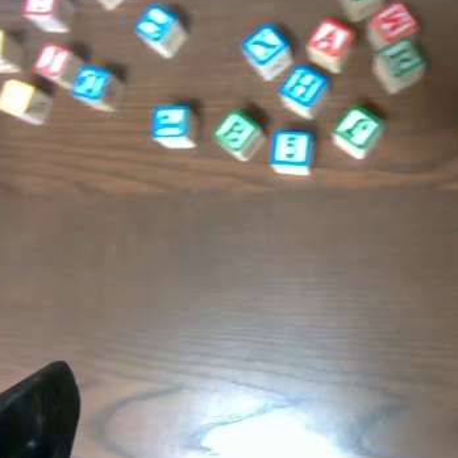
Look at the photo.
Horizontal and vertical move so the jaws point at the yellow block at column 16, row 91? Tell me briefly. 10.3 in left and 0.8 in up.
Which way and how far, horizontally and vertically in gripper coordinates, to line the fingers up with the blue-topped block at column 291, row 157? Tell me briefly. Move 0.3 in right and 1.0 in down.
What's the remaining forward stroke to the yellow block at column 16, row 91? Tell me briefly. 14.1 in from the fingertips.
